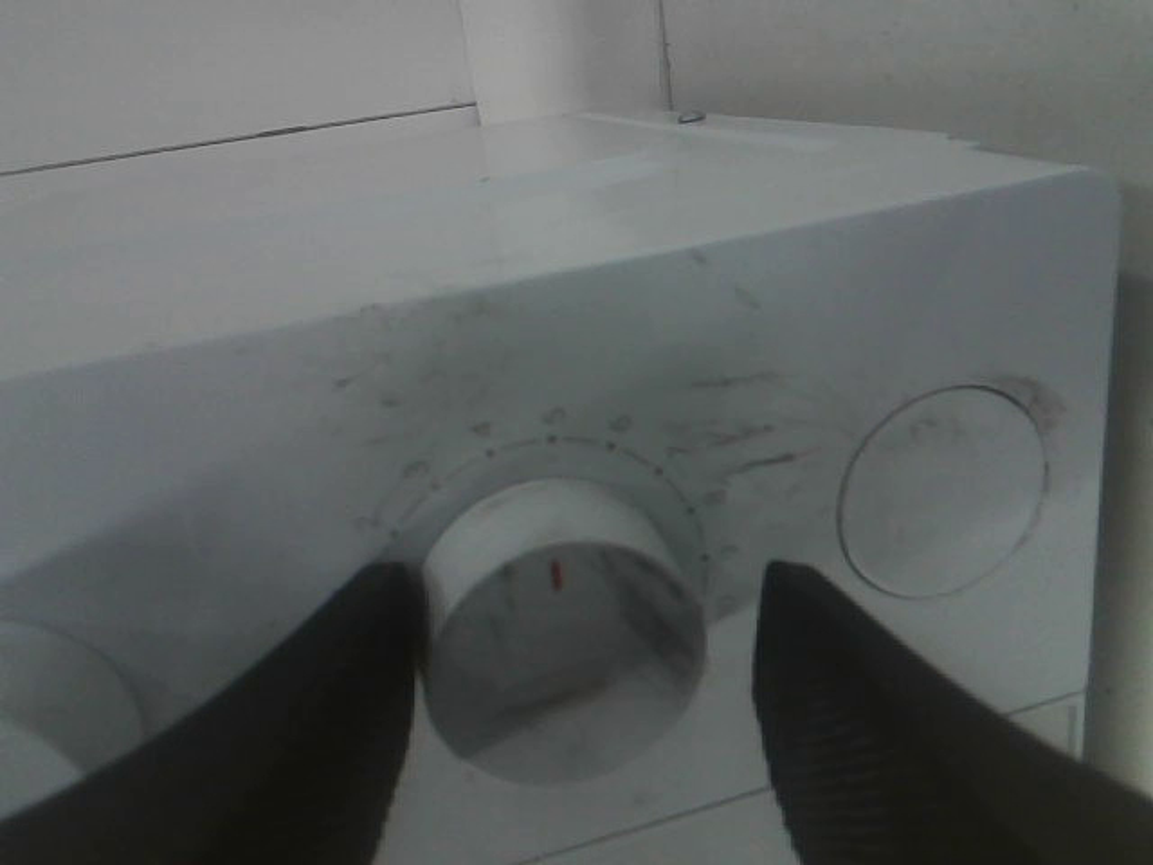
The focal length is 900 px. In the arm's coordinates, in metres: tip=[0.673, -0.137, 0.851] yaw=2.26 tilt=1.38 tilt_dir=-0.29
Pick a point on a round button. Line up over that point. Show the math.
Round button: at (941, 487)
Going straight down, the gripper lands at: (577, 631)
Gap right in the picture ≈ -0.011 m (measured parallel to the ground, though from here the point appears right of the landing spot)
Gap up in the picture ≈ -0.002 m
Picture right, in the arm's axes = (cos(yaw), sin(yaw)) = (cos(2.26), sin(2.26)) = (-0.636, 0.772)
Picture up, in the arm's axes = (-sin(yaw), cos(yaw)) = (-0.772, -0.636)
Move = gap right · picture right + gap up · picture up = -0.011 · (-0.636, 0.772) + (-0.002) · (-0.772, -0.636) = (0.009, -0.007) m
Goal = tip + move = (0.673, -0.137) + (0.009, -0.007) = (0.682, -0.144) m
Length of the move = √(0.009² + (-0.007)²) = 0.011 m
Lined up to begin with (within 0.02 m)? 0.011 < 0.02, so yes
